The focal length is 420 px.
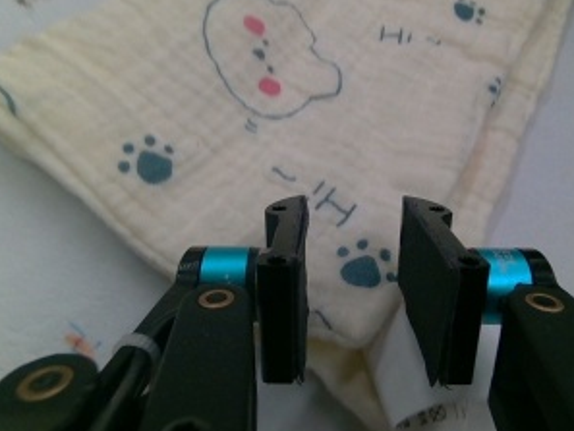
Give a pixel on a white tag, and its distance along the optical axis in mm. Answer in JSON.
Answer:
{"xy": [410, 387], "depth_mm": 82}

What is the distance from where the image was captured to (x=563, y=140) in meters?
0.162

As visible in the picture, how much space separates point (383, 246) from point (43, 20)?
150mm

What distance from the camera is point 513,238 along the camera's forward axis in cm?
13.5

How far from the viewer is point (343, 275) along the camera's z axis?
10.1 centimetres

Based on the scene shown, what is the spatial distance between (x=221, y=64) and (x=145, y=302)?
0.082 meters

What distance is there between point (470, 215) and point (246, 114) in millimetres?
79

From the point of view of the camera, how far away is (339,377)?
0.316 feet

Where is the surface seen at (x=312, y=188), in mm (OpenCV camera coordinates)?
(7, -8, 119)

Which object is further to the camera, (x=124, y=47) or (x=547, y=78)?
(x=547, y=78)

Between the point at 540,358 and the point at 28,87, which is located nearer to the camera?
the point at 540,358

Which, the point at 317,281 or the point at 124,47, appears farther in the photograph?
the point at 124,47

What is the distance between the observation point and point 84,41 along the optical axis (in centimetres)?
12.7

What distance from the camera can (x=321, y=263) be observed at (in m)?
0.102

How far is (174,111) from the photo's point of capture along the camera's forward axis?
0.124m

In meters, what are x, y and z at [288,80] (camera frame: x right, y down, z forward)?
(0.001, -0.049, 0.153)

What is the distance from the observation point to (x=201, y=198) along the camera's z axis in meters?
0.109

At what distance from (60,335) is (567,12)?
0.875 feet
